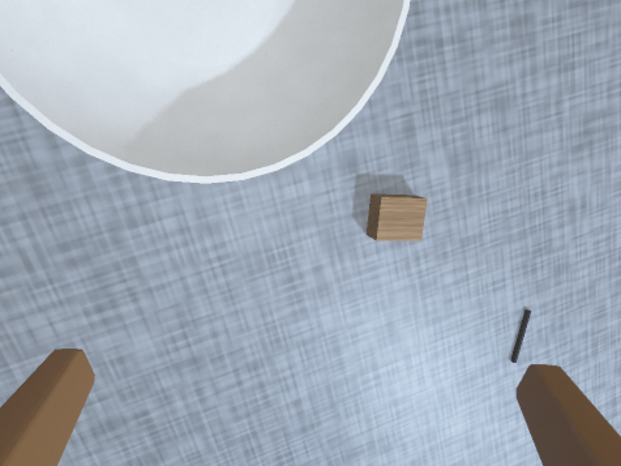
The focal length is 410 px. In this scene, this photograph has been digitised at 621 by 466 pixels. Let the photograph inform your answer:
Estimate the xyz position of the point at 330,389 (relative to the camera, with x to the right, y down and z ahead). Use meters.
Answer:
(0.013, 0.105, 0.272)

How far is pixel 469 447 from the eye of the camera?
0.322 metres

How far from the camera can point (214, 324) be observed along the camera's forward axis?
0.779 ft

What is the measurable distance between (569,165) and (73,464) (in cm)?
36.7

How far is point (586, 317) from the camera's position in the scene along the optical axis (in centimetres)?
32.5

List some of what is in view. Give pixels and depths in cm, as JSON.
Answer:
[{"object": "bowl", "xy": [180, 35], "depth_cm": 19.5}, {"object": "block", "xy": [395, 217], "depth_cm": 24.0}]

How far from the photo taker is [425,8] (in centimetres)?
23.1

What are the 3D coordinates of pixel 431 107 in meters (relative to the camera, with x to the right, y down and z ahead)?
(0.071, -0.074, 0.246)

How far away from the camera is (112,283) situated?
0.215 meters

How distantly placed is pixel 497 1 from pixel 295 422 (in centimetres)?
28.6

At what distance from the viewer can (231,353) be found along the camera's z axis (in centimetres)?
24.5

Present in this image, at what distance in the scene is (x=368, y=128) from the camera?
0.238 meters

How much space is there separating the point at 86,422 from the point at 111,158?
0.162 m

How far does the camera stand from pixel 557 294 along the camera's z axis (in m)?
0.311
